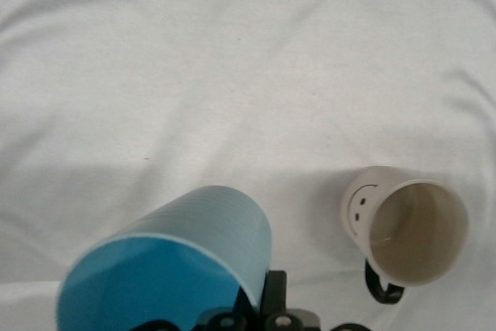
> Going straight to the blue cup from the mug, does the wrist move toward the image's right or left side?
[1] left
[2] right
[1]
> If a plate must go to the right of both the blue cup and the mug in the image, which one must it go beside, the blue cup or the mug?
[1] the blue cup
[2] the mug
[2]
